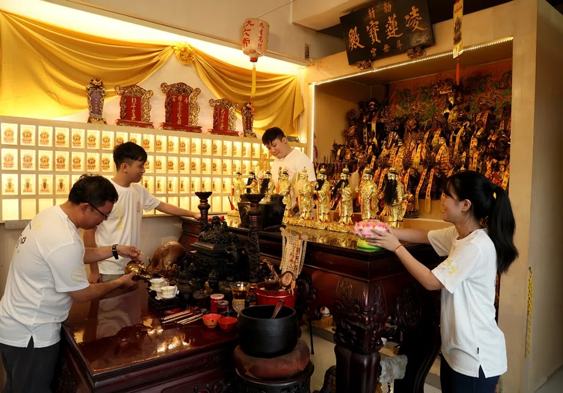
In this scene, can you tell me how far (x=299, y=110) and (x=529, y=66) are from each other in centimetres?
289

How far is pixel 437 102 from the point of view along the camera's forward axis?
5312 mm

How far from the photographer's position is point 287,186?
2713 millimetres

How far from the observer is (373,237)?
5.72 ft

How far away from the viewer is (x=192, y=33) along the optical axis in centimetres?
434

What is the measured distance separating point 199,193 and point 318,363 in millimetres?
1443

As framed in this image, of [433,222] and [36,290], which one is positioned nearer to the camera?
[36,290]

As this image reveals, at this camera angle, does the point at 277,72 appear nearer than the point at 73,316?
No

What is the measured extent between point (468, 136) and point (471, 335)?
3.44m

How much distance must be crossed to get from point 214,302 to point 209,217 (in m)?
2.38

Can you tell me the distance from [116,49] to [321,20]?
8.27 feet

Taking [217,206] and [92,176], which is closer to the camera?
[92,176]

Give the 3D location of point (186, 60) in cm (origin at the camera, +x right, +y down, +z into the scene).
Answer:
(-105, -150, 450)

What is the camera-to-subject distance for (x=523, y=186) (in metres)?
3.15

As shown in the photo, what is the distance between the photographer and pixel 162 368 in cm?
155

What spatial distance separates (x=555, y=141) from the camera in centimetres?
344

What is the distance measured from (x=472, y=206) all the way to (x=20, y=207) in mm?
3427

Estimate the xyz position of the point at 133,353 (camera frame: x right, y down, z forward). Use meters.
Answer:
(-0.57, 0.60, 1.56)

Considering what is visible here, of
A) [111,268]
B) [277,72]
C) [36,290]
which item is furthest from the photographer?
[277,72]

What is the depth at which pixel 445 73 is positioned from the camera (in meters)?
5.26

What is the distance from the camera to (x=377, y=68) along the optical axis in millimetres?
4625

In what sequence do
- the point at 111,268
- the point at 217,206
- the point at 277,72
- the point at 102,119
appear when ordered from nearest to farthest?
the point at 111,268 < the point at 102,119 < the point at 217,206 < the point at 277,72

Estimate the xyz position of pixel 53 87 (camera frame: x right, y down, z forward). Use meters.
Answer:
(-2.05, -0.97, 3.65)
